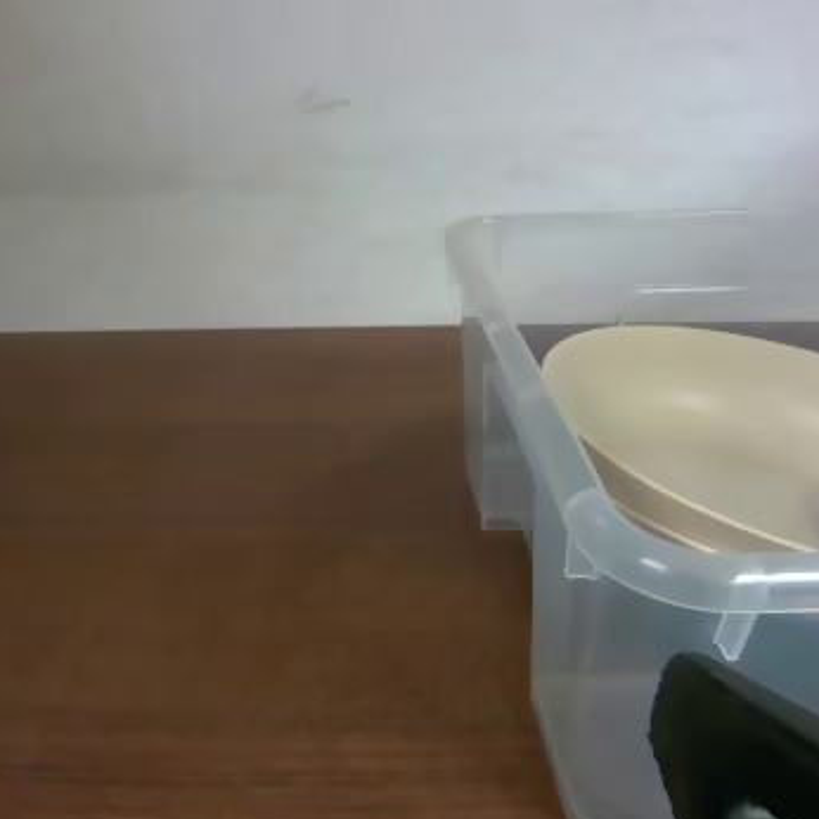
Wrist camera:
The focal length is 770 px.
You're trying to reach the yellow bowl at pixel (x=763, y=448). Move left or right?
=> right
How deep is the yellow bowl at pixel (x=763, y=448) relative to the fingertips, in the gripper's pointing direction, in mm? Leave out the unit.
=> 268
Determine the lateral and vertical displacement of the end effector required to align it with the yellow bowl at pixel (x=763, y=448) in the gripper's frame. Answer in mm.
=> right by 234, down by 105
